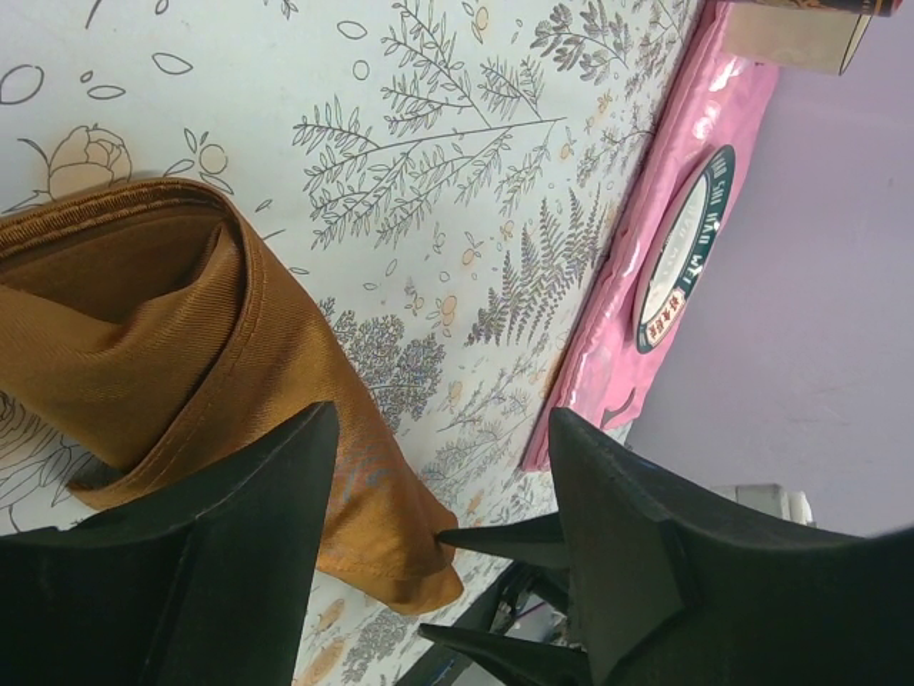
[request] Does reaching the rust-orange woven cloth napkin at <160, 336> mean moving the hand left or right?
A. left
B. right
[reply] A
